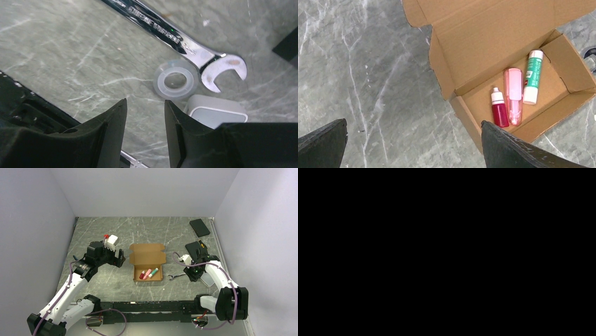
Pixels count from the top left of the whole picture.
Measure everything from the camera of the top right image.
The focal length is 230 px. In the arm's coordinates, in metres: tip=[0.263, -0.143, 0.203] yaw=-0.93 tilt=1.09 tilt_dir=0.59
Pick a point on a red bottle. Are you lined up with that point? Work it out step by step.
Red bottle: at (499, 112)
Going straight down, the gripper lands at: (406, 135)
Gap right in the picture ~ 0.130 m
Gap up in the picture ~ 0.033 m
Picture right, in the arm's axes = (cos(yaw), sin(yaw)) = (cos(-0.93), sin(-0.93)) = (0.598, -0.802)
Picture up, in the arm's axes = (-sin(yaw), cos(yaw)) = (0.802, 0.598)
Move = gap right * picture right + gap up * picture up = 0.130 * (0.598, -0.802) + 0.033 * (0.802, 0.598) = (0.104, -0.085) m
New position = tip + move = (0.263, -0.143) + (0.104, -0.085) = (0.367, -0.228) m
Length of the move = sqrt(0.104**2 + (-0.085)**2) = 0.134 m
Lined up (within 0.02 m)? 0.134 >= 0.02, so no
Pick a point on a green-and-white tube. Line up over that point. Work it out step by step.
Green-and-white tube: at (533, 75)
Going straight down, the gripper lands at: (406, 135)
Gap right in the picture ~ 0.186 m
Gap up in the picture ~ 0.090 m
Picture right, in the arm's axes = (cos(yaw), sin(yaw)) = (cos(-0.93), sin(-0.93)) = (0.598, -0.802)
Picture up, in the arm's axes = (-sin(yaw), cos(yaw)) = (0.802, 0.598)
Move = gap right * picture right + gap up * picture up = 0.186 * (0.598, -0.802) + 0.090 * (0.802, 0.598) = (0.183, -0.095) m
New position = tip + move = (0.263, -0.143) + (0.183, -0.095) = (0.446, -0.238) m
Length of the move = sqrt(0.183**2 + (-0.095)**2) = 0.206 m
Lined up to begin with (within 0.02 m)? 0.206 >= 0.02, so no
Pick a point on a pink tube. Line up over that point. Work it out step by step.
Pink tube: at (513, 95)
Going straight down, the gripper lands at: (406, 135)
Gap right in the picture ~ 0.156 m
Gap up in the picture ~ 0.058 m
Picture right, in the arm's axes = (cos(yaw), sin(yaw)) = (cos(-0.93), sin(-0.93)) = (0.598, -0.802)
Picture up, in the arm's axes = (-sin(yaw), cos(yaw)) = (0.802, 0.598)
Move = gap right * picture right + gap up * picture up = 0.156 * (0.598, -0.802) + 0.058 * (0.802, 0.598) = (0.140, -0.090) m
New position = tip + move = (0.263, -0.143) + (0.140, -0.090) = (0.403, -0.233) m
Length of the move = sqrt(0.140**2 + (-0.090)**2) = 0.166 m
Lined up to begin with (within 0.02 m)? 0.166 >= 0.02, so no
